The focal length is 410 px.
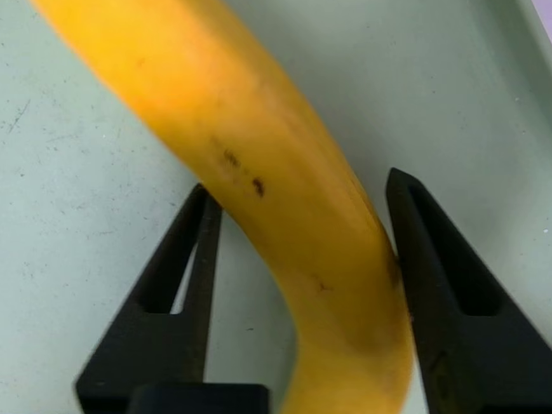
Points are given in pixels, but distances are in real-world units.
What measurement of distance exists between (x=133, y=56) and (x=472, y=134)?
10.2cm

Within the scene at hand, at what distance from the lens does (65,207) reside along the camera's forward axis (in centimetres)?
14.0

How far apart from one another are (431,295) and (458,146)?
0.060 m

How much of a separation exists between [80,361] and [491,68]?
0.176 m

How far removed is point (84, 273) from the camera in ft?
0.481

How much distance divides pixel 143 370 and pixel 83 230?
8.5cm

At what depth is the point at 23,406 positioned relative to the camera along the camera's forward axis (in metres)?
0.164

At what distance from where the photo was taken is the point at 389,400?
0.122 metres

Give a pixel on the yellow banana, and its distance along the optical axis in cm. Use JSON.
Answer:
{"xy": [251, 163], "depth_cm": 9.8}

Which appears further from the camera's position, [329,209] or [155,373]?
[329,209]

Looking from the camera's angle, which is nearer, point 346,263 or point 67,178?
point 346,263

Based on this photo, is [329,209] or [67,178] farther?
[67,178]

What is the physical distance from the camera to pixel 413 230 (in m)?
0.103

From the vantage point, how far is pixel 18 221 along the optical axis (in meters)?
0.142

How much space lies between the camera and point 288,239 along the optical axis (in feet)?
0.340

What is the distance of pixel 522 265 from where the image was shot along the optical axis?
0.141 metres

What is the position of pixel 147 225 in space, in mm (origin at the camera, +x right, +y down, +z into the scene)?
(-44, 6, 141)

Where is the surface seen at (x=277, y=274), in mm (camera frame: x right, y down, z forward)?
(0, 18, 113)
